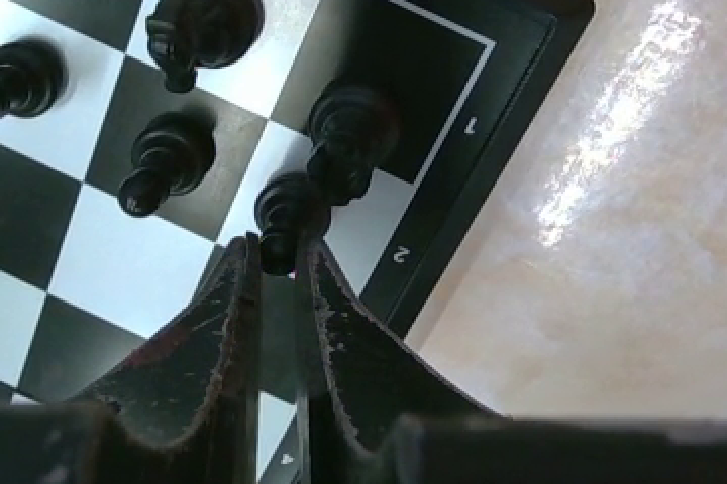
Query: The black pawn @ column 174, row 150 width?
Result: Best guess: 1.5 cm.
